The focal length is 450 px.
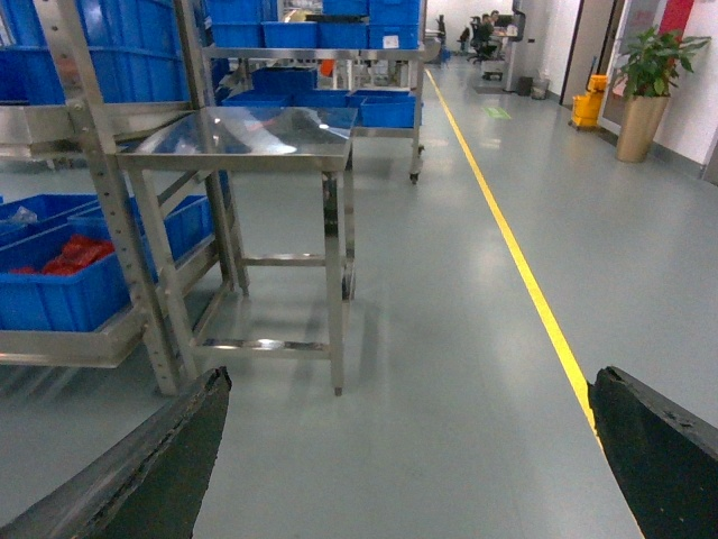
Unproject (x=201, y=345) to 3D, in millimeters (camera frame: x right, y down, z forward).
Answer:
(-509, 203, 1391)

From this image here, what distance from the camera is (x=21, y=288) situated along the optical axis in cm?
111.3

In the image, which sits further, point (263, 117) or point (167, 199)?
point (263, 117)

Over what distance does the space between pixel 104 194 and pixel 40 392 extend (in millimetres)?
832

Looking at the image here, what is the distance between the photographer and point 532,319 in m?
1.848

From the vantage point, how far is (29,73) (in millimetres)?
1288

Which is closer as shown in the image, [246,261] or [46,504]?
[46,504]

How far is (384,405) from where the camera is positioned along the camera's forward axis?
4.701ft

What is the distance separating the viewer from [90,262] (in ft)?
4.584

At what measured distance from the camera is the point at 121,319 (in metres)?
1.212

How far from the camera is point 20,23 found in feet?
4.078

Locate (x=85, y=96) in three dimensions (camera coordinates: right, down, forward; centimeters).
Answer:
(-59.6, -39.1, 95.5)

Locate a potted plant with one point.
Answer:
[645,79]

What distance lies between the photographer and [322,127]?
4.322 feet

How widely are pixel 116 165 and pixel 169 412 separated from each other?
1.160m

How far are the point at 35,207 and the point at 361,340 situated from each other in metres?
1.524

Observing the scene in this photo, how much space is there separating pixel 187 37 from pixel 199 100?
0.193 metres
